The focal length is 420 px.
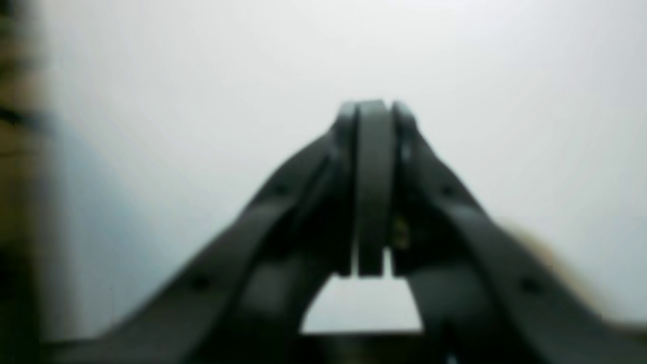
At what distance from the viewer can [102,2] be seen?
0.315 meters

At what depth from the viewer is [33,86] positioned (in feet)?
1.282

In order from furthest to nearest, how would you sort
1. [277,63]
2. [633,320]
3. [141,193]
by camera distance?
[141,193] > [277,63] > [633,320]

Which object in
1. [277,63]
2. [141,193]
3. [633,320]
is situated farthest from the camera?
[141,193]

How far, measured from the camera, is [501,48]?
154 millimetres

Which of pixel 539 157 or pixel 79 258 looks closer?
pixel 539 157

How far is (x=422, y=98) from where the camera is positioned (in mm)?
176

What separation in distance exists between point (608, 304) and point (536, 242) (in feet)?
0.105

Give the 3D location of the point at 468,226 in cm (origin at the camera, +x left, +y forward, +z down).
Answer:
(-2.7, 7.6, 0.8)

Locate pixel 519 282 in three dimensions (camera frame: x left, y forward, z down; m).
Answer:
(-0.031, 0.064, 0.016)

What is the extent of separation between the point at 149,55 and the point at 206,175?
95 millimetres

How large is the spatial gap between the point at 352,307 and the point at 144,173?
0.178 metres

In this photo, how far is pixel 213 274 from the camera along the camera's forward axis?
0.067 m

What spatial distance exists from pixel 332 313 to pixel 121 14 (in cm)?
25.1

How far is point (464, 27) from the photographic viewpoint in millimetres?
161

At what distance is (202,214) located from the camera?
27.0 centimetres

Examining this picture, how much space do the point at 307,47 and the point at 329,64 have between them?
1.7 cm

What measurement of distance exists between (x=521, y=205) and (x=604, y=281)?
0.127ft

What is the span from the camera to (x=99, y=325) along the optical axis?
0.359 m

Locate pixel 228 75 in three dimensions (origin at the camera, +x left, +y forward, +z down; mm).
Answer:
(55, 245, -63)

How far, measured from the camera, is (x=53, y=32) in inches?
14.21

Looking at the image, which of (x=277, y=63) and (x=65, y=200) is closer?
(x=277, y=63)
